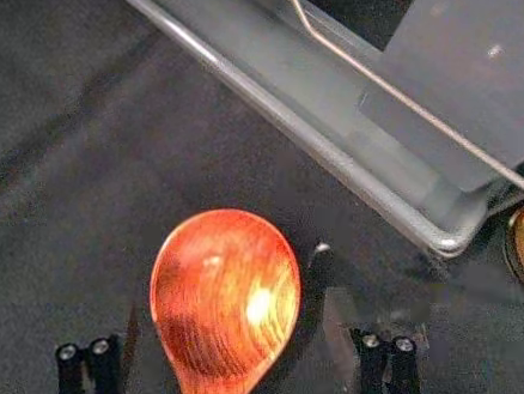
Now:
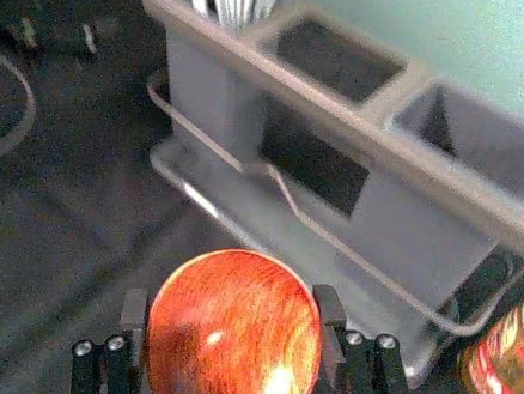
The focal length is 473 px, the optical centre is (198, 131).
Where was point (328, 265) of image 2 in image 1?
[347, 108]
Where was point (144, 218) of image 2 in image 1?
[98, 54]
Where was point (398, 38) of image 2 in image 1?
out of view
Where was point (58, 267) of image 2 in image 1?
out of view
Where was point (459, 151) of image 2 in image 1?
out of view
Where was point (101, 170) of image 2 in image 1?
out of view
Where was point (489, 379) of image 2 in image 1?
out of view
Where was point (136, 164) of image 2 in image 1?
out of view
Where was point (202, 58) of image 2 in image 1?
out of view
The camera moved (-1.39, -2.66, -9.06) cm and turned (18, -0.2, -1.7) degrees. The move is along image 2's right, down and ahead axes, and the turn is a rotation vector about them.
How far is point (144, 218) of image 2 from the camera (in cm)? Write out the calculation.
In image 1: (98, 54)
Lens distortion: small
Without the rotation = (98, 54) rotated by (-18, 0.2, 1.7) degrees = (100, 201)
Shift in x = 100 − 144 = -44 px
Pixels from centre = 100 − 198 = -98 px
Depth = (focal length × move right − pixels from centre × move ahead) / shift = (473 × (-1.39) − (-98) × (-9.06)) / (-44) = (-657.47 − 887.88) / (-44) = -1545.35 / (-44) = 35.1 cm
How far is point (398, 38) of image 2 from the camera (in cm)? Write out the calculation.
In image 1: out of view, so can't triangulate
Estimated depth ≈ 80.0 cm
